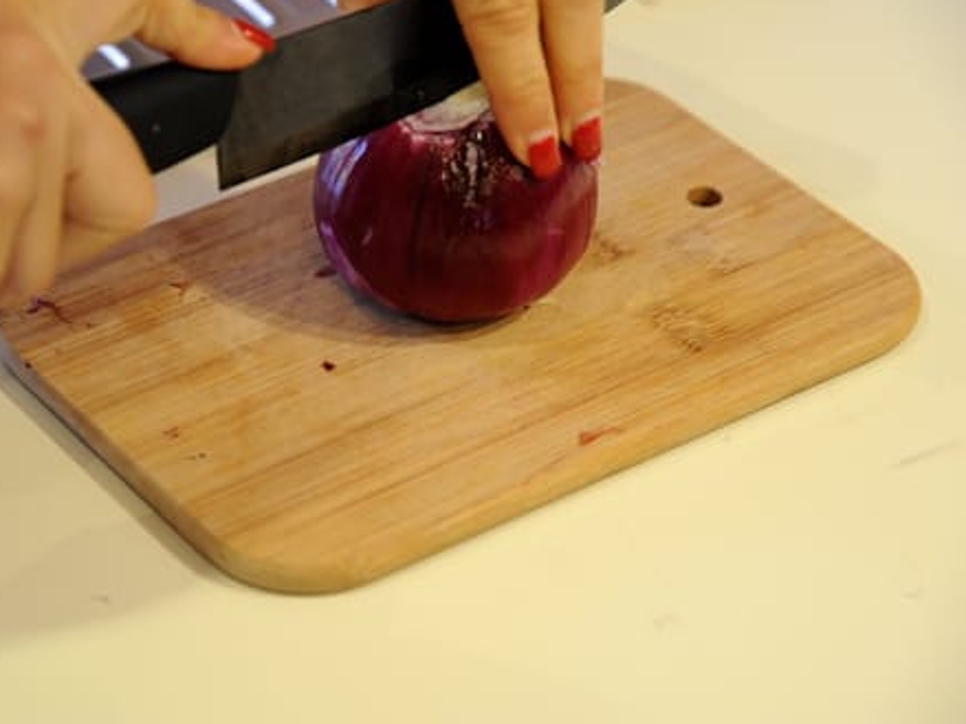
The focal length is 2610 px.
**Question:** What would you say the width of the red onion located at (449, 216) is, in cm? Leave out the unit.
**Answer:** 8.2

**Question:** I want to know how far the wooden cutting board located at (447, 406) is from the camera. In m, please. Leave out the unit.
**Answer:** 0.764

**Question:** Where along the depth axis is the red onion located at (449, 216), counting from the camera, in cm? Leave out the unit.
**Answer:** 76.5

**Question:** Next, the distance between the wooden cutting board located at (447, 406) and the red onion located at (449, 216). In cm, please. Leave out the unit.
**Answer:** 5.5

